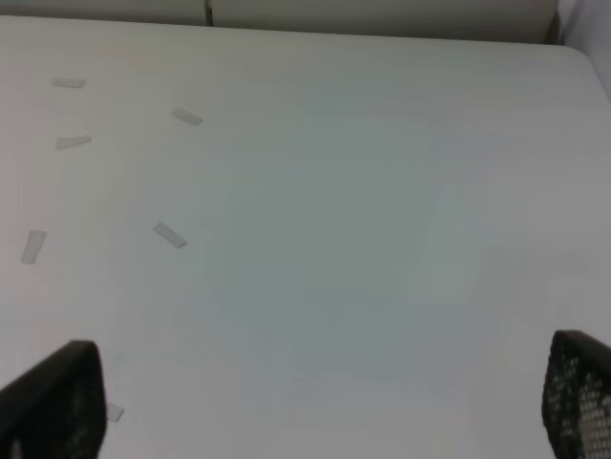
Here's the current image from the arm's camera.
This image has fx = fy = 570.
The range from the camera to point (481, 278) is 44 cm.
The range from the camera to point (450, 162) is 52 cm.
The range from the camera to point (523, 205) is 49 cm.
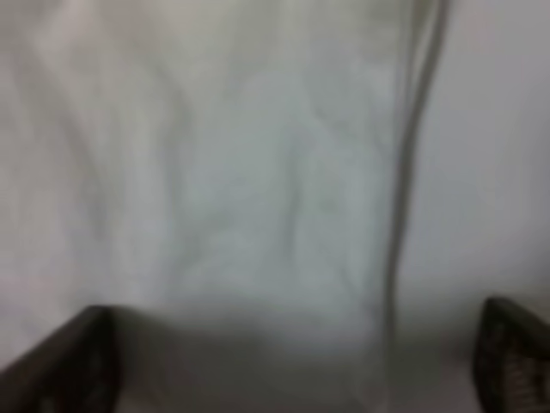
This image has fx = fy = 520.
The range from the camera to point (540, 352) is 10 cm.
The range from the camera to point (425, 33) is 10 cm.
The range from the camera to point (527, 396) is 10 cm.
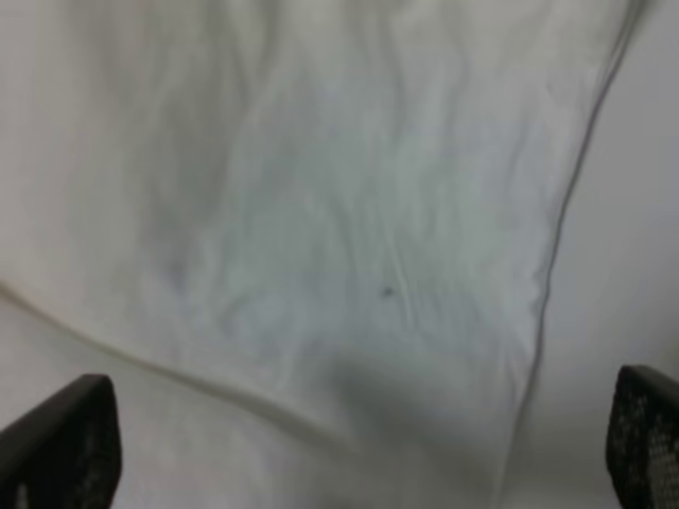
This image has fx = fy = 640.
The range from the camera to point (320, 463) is 22 cm.
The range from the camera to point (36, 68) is 18 cm.
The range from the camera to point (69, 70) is 18 cm.
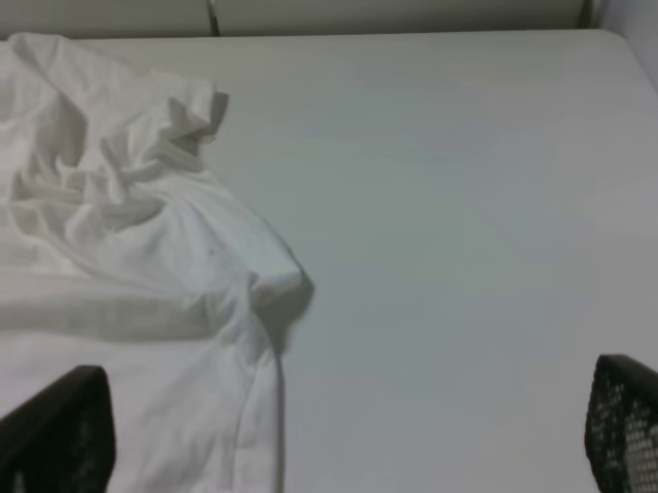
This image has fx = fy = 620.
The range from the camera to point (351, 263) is 46 cm.
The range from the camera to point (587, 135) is 54 cm.
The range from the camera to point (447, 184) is 51 cm.
